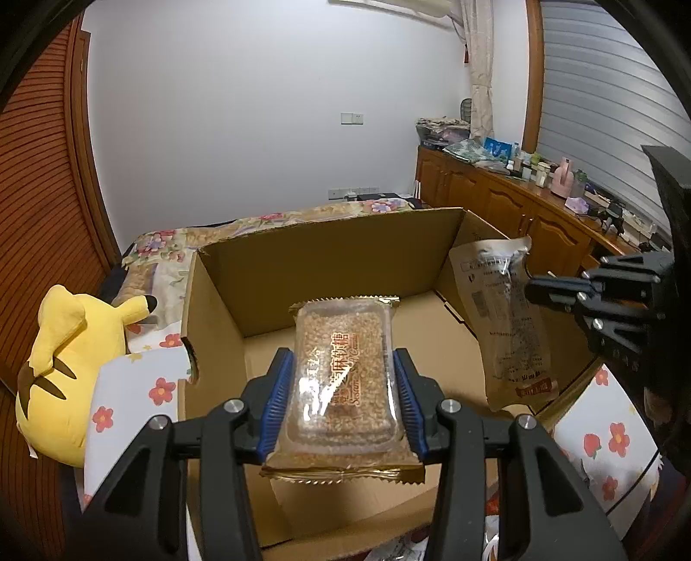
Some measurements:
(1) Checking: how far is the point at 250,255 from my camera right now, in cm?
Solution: The point at 250,255 appears at a camera distance of 23.4 centimetres.
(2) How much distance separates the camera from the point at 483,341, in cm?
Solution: In camera coordinates, the point at 483,341 has a depth of 20.9 centimetres.
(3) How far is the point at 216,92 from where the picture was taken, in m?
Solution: The depth of the point at 216,92 is 1.218 metres.
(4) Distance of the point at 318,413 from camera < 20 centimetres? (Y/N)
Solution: Y.
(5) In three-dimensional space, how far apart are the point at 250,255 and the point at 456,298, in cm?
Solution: The point at 250,255 and the point at 456,298 are 25.3 centimetres apart.
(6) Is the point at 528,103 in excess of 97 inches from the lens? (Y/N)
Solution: N.
